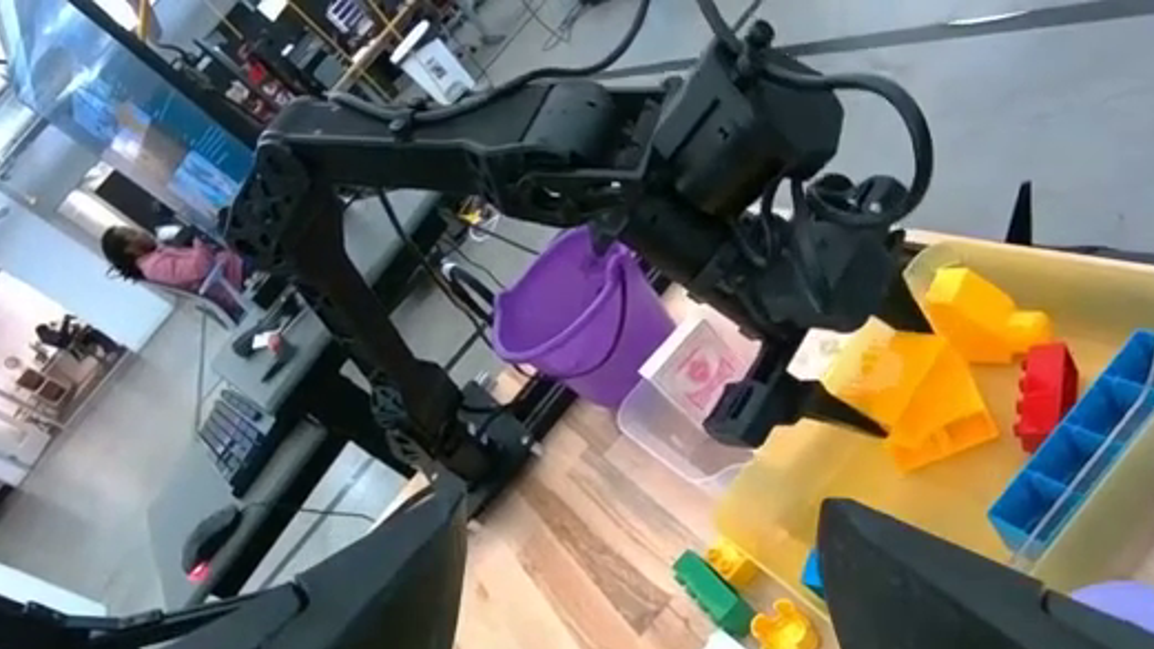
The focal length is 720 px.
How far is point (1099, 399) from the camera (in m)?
0.368
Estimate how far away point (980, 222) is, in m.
1.759
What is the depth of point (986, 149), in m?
1.881
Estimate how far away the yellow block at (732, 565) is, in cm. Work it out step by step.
Physical size ≈ 3.7 cm
Edge pixels: (713, 545), (750, 583)
Size in the image = √((750 − 713)² + (583 − 545)²) = 53 px
Depth = focal length × physical size / size in the image = 720 × 3.7 / 53 = 50.3 cm
